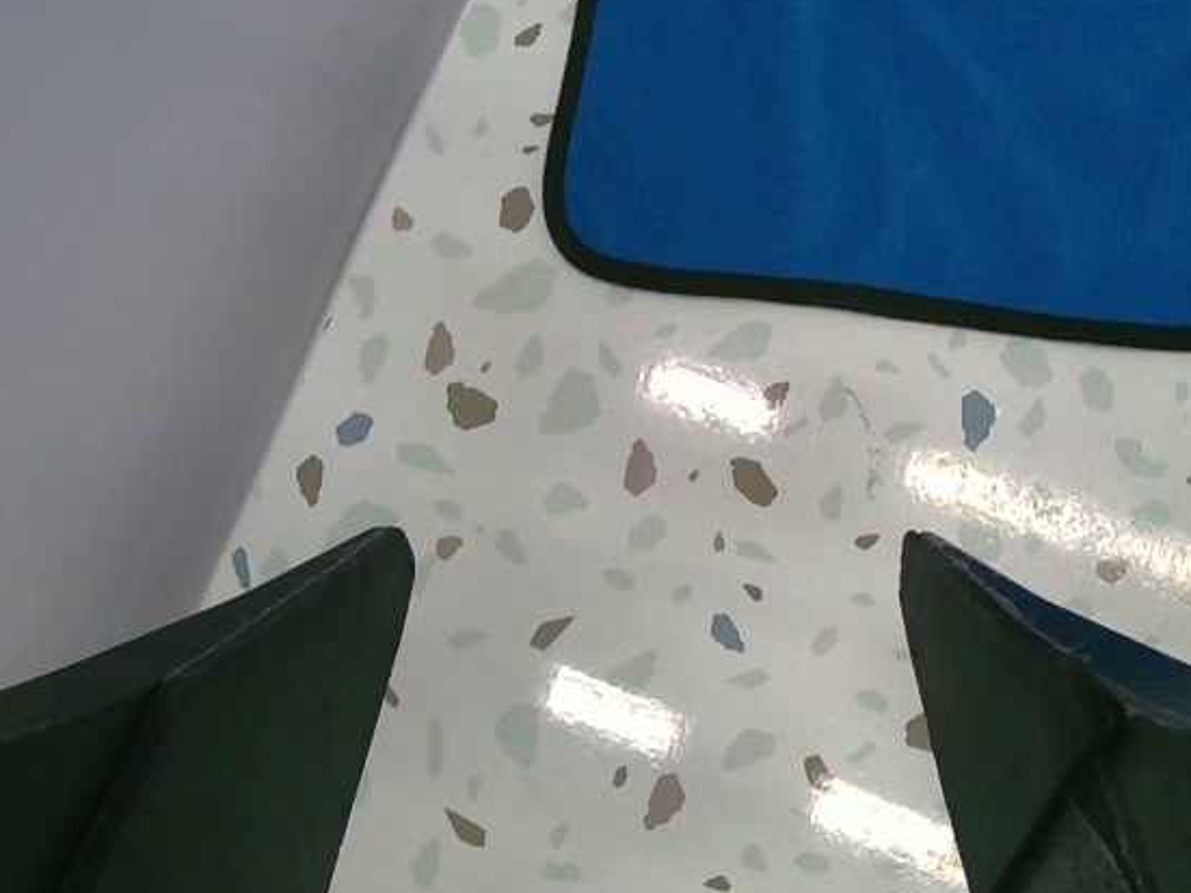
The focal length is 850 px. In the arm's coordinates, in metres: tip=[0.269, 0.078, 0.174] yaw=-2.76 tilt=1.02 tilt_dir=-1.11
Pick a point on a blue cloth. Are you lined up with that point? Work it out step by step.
Blue cloth: at (945, 76)
Spot straight below the gripper: (727, 552)
Gap right in the image ≈ 0.087 m
Gap up in the image ≈ 0.182 m
Image right, in the arm's axes = (cos(yaw), sin(yaw)) = (cos(-2.76), sin(-2.76)) = (-0.928, -0.372)
Image up, in the arm's axes = (-sin(yaw), cos(yaw)) = (0.372, -0.928)
Move = gap right * image right + gap up * image up = 0.087 * (-0.928, -0.372) + 0.182 * (0.372, -0.928) = (-0.013, -0.201) m
Goal = tip + move = (0.269, 0.078) + (-0.013, -0.201) = (0.256, -0.123) m
Length of the move = sqrt((-0.013)^2 + (-0.201)^2) = 0.201 m
Lined up (within 0.02 m)? 0.201 >= 0.02, so no
